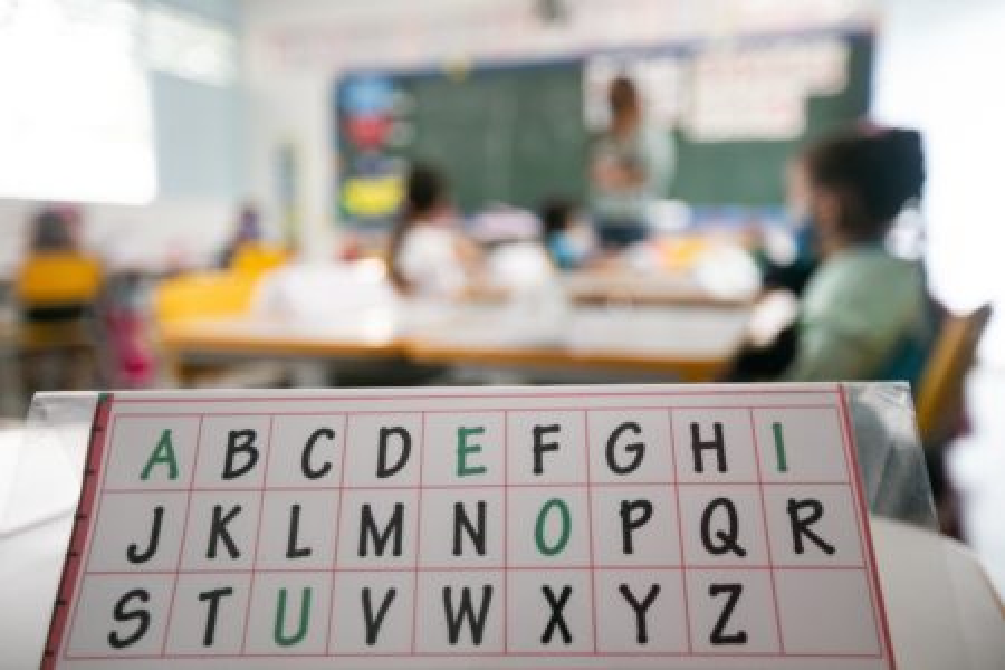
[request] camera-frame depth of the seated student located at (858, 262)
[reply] The seated student located at (858, 262) sits about 2.63 meters away.
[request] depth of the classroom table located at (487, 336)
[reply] The classroom table located at (487, 336) sits about 3.12 meters away.
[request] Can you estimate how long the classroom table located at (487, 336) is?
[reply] I'd guess 1.85 meters.
